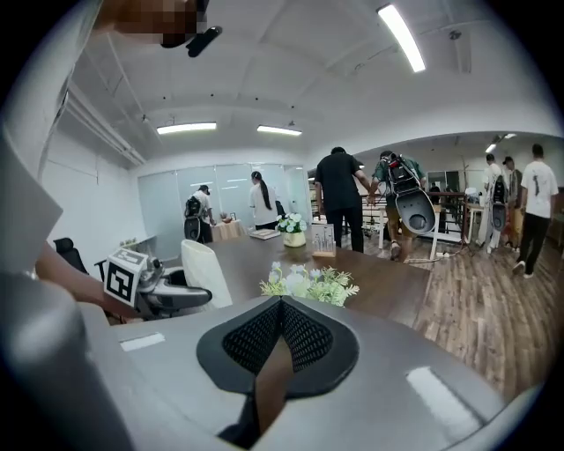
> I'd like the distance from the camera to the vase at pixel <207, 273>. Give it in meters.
0.197 meters
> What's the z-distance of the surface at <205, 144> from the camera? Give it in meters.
3.095 meters
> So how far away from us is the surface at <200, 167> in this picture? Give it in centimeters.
312.1 centimeters
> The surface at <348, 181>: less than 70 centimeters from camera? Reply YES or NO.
NO
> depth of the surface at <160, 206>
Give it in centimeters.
270.9 centimeters
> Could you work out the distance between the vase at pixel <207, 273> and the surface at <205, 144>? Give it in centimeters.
428.3 centimeters
